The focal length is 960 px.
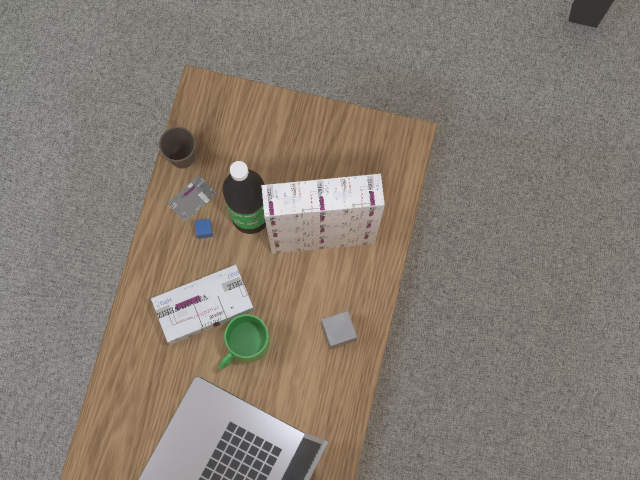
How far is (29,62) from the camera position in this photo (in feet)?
9.00

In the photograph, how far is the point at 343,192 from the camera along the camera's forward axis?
5.293 feet

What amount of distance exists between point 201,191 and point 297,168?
0.648 ft

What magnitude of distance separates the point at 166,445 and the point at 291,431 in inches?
9.23

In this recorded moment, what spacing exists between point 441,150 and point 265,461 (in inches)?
47.54

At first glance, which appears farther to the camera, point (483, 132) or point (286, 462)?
point (483, 132)

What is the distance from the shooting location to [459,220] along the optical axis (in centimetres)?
263.9

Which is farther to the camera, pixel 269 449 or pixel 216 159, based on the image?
pixel 216 159

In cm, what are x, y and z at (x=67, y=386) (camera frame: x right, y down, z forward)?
(-66.8, 38.7, 252.9)

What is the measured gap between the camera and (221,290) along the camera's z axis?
1824 mm

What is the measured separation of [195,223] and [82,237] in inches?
33.90

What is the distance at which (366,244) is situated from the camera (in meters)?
1.89

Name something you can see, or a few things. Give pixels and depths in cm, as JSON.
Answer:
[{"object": "block", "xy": [339, 330], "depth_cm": 179.5}, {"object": "cube", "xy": [203, 228], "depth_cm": 186.4}]

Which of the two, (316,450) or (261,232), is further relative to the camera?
(261,232)

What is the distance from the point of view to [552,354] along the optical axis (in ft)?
8.38

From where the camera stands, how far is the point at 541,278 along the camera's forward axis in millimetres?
2602

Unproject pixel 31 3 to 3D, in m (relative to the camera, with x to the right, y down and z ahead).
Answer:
(-0.840, -0.689, 2.785)

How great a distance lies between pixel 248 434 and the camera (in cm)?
178.9
